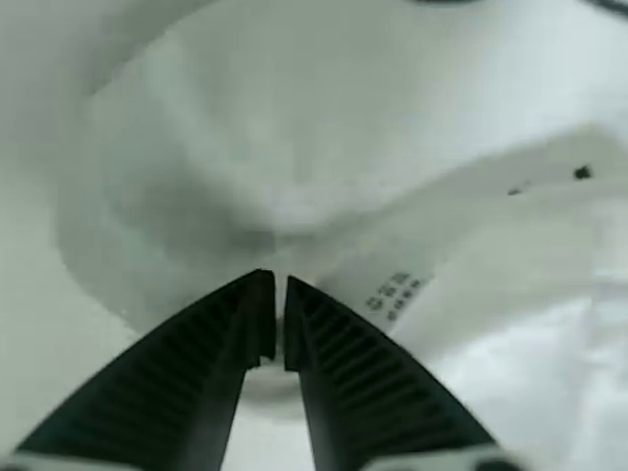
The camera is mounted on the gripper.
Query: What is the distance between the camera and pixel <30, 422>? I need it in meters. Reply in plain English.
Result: The range from the camera to pixel <30, 422> is 0.177 metres.
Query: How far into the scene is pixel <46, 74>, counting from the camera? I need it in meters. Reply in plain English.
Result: Along the camera's viewing axis, pixel <46, 74> is 0.132 metres out.
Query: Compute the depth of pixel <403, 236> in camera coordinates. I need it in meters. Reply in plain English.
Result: Pixel <403, 236> appears at a camera distance of 0.148 metres.
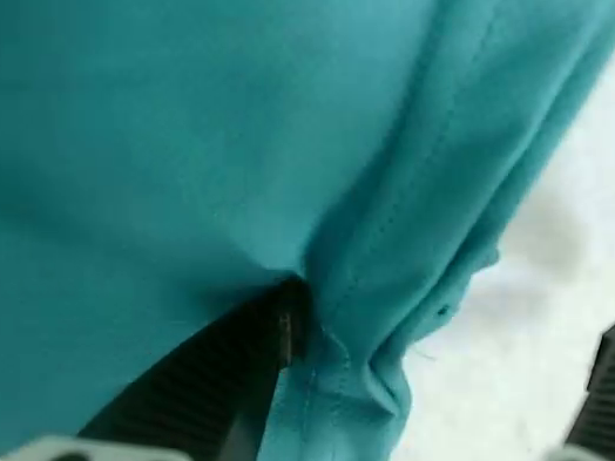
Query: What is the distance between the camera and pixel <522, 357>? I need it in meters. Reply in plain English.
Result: The range from the camera to pixel <522, 357> is 0.130 metres.
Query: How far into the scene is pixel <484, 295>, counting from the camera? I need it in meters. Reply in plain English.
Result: Along the camera's viewing axis, pixel <484, 295> is 0.121 metres out.
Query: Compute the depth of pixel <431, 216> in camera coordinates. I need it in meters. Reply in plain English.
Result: Pixel <431, 216> appears at a camera distance of 0.107 metres.
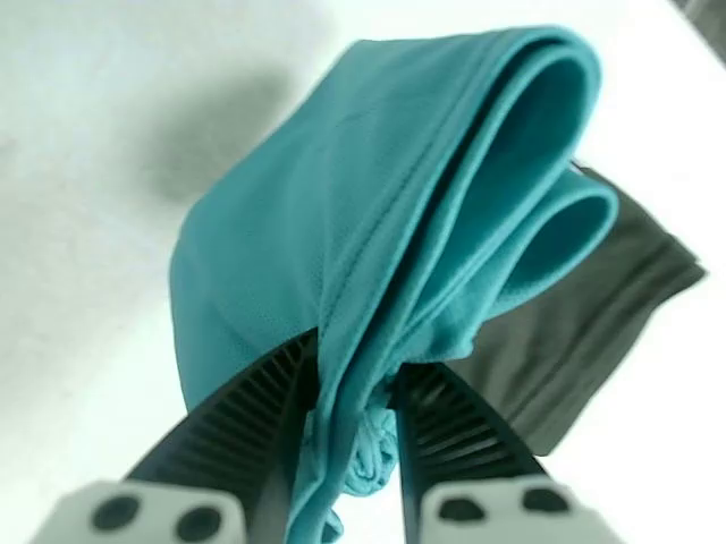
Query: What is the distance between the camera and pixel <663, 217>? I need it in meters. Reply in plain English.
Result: The range from the camera to pixel <663, 217> is 0.344 metres.
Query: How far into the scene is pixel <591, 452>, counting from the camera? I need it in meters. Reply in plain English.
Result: Along the camera's viewing axis, pixel <591, 452> is 0.349 metres out.
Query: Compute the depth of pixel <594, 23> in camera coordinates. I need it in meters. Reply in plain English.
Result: Pixel <594, 23> appears at a camera distance of 0.310 metres.
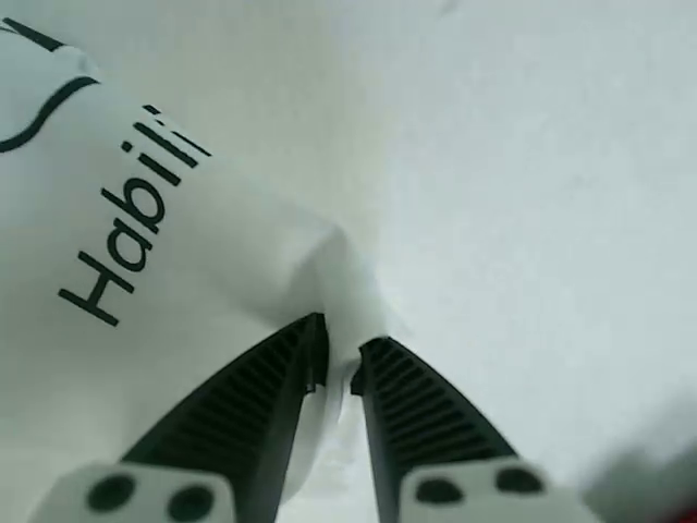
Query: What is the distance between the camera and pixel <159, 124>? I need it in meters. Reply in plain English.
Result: The range from the camera to pixel <159, 124> is 0.151 metres.
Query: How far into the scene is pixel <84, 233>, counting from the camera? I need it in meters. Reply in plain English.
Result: Along the camera's viewing axis, pixel <84, 233> is 0.150 metres out.
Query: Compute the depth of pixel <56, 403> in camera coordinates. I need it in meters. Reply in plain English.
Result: Pixel <56, 403> appears at a camera distance of 0.157 metres.
